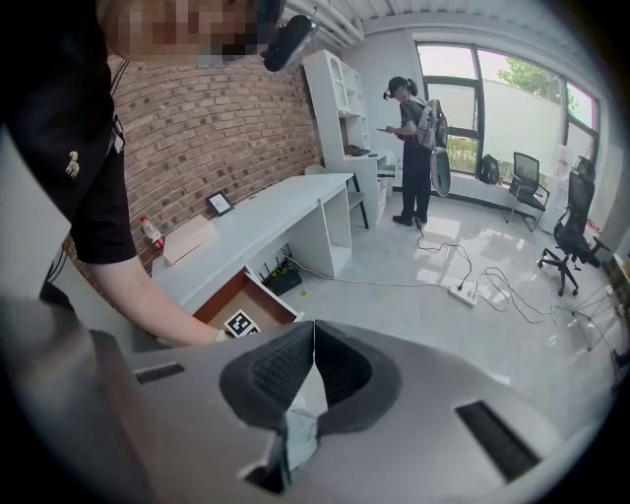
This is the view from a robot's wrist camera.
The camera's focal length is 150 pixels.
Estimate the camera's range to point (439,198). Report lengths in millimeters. 2154 millimeters, roughly.
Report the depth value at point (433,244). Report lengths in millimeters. Close to 1340 millimeters.
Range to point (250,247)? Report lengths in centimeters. Somewhere near 49 centimeters.
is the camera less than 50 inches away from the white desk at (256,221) yep
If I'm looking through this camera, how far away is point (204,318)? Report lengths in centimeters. Roughly 49 centimeters.
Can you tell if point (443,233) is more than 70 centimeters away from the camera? yep
